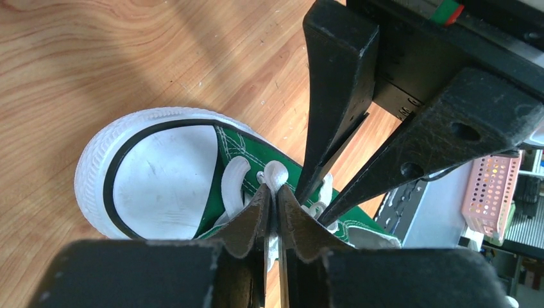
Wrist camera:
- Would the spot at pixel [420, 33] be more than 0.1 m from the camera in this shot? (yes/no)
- no
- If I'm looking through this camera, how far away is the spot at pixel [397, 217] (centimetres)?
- 45.0 cm
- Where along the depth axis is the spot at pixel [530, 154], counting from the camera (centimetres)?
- 360.2 cm
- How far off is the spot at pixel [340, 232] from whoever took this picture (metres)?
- 0.215 m
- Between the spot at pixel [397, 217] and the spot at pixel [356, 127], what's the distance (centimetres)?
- 35.6 cm
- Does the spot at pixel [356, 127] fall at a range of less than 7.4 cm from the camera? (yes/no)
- no
